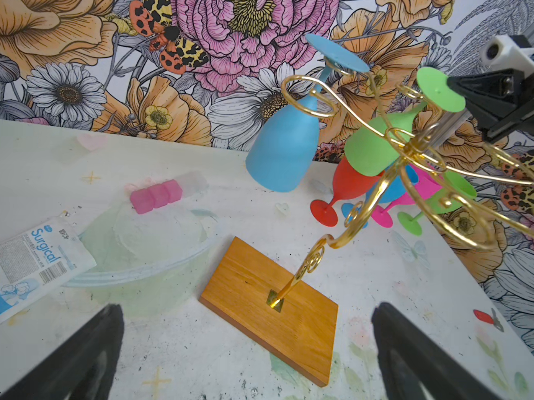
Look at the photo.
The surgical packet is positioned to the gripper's left.
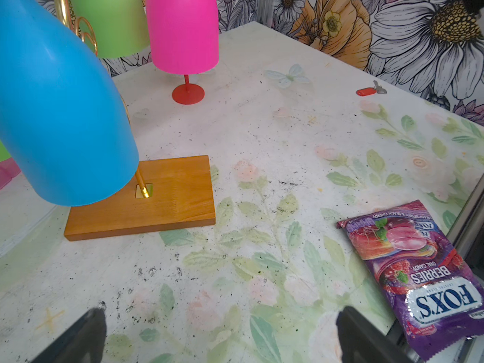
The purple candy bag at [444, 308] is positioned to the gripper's right.
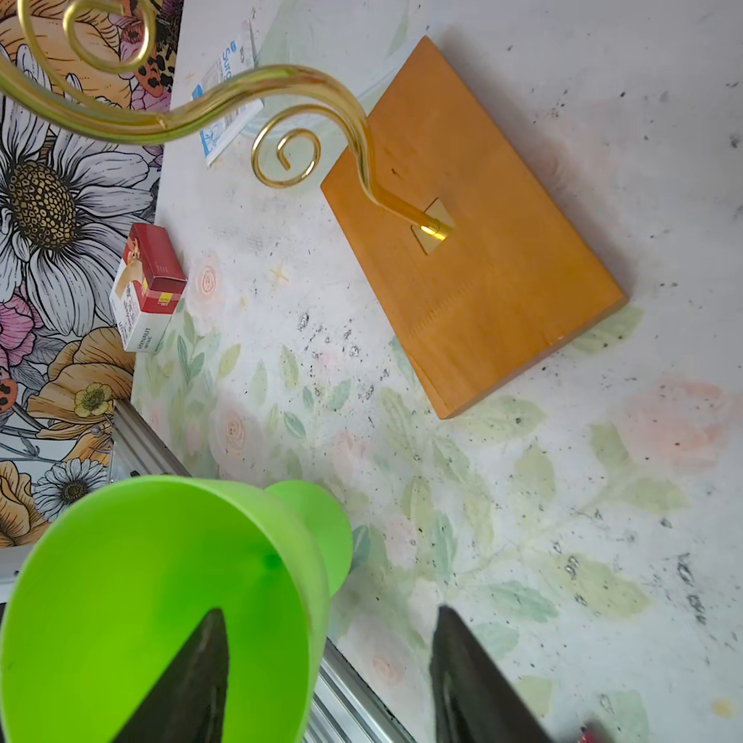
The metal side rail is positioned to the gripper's right.
